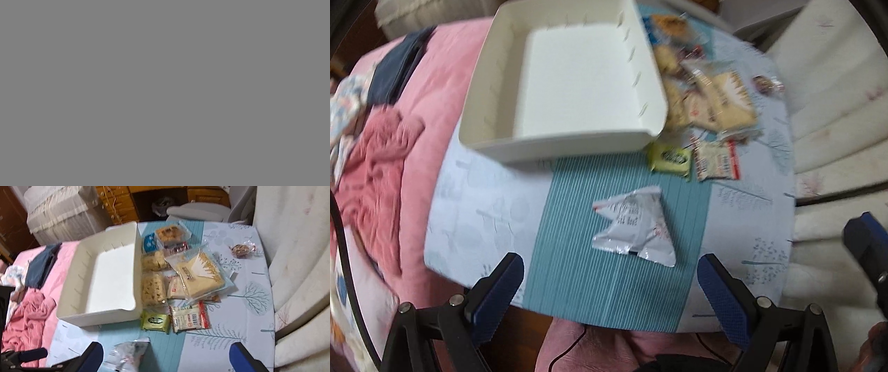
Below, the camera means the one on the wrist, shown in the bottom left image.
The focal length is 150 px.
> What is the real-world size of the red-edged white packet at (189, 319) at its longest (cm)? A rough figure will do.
8 centimetres.
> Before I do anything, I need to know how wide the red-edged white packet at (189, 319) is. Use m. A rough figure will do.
0.06 metres.
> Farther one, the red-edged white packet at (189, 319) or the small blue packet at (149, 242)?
The small blue packet.
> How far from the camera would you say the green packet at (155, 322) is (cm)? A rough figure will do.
36 centimetres.
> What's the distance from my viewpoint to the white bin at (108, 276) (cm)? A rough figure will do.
48 centimetres.
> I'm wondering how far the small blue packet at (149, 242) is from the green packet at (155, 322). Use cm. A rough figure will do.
25 centimetres.
